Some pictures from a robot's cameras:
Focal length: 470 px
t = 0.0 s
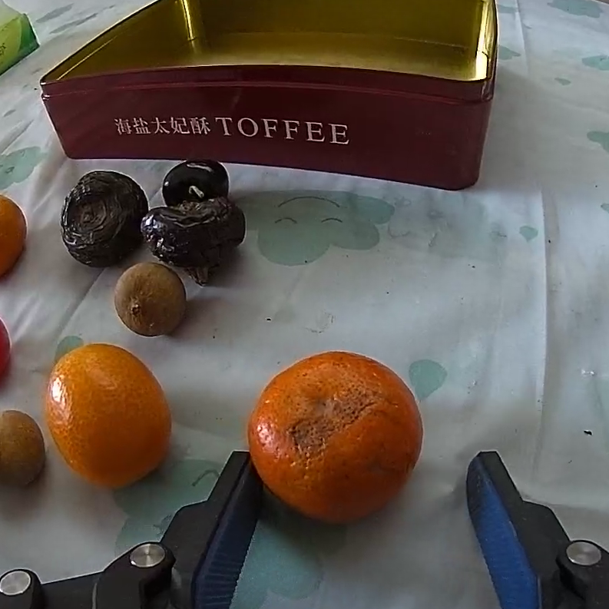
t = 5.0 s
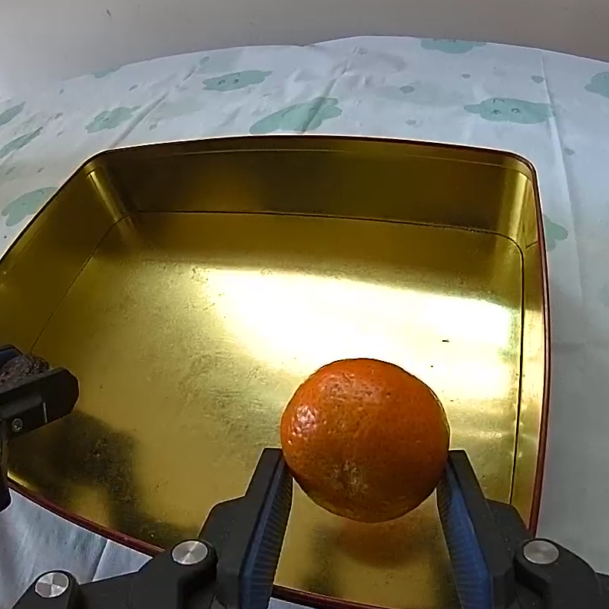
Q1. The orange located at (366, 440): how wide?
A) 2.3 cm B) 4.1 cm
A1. B)

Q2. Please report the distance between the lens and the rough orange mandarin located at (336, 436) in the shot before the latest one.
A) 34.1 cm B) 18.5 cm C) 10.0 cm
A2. C)

